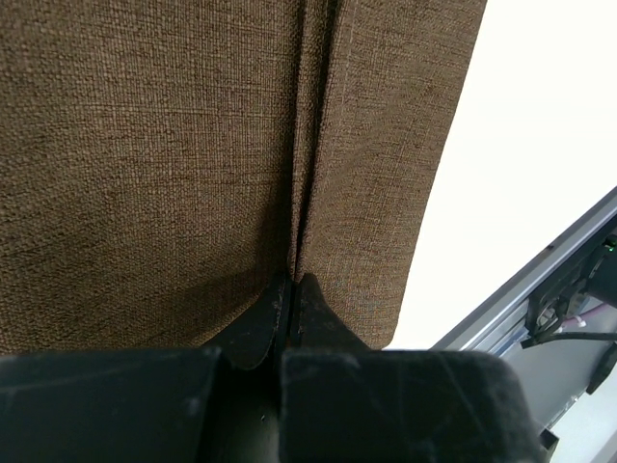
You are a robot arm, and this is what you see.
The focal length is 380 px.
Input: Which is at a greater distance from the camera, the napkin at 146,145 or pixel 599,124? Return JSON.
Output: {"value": "pixel 599,124"}
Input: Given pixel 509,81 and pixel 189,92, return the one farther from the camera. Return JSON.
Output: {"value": "pixel 509,81"}
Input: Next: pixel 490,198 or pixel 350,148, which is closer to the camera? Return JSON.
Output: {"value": "pixel 350,148"}
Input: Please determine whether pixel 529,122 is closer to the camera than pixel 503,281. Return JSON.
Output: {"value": true}
